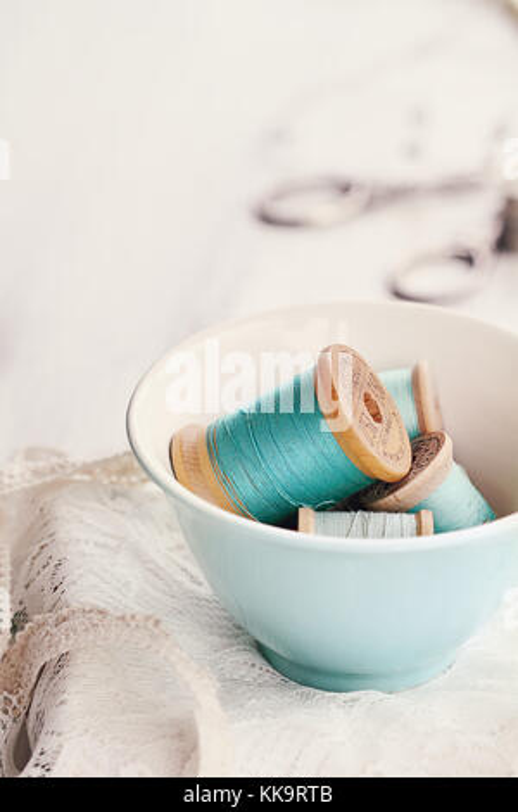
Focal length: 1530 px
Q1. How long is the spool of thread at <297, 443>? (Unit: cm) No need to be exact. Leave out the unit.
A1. 5

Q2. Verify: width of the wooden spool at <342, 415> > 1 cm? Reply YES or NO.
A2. YES

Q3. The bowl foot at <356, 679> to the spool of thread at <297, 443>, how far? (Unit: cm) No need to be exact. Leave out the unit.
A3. 5

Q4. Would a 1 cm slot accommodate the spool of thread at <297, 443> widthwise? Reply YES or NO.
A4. NO

